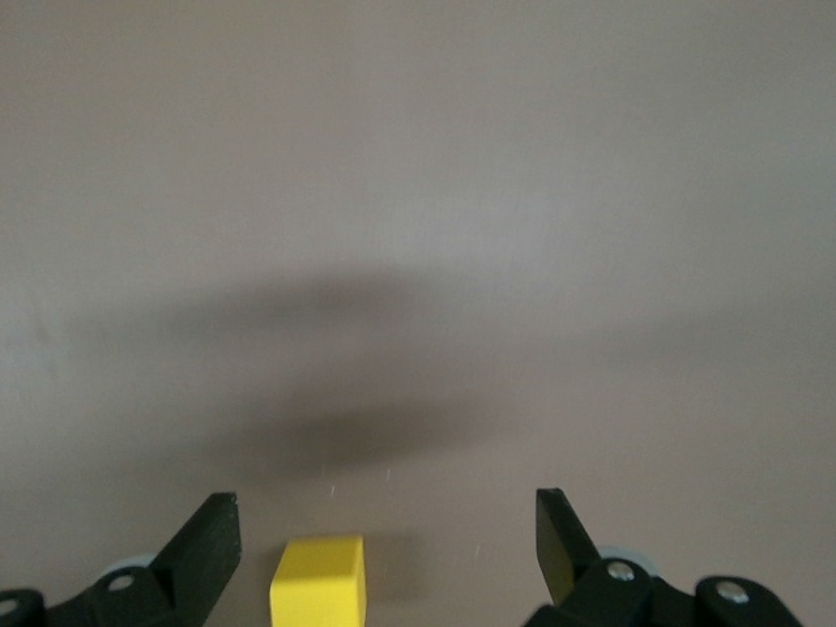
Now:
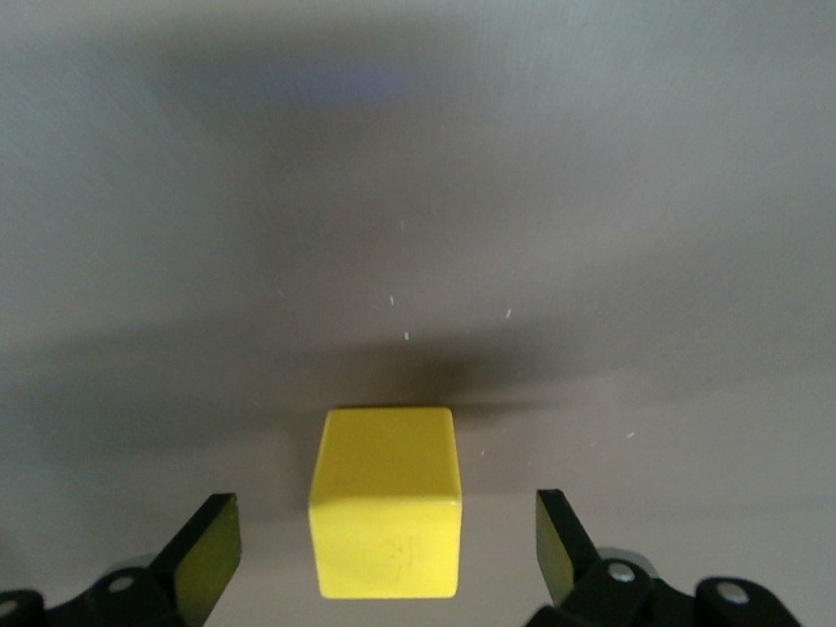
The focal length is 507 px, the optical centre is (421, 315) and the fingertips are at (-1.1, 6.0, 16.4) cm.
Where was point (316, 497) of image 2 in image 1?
[275, 583]
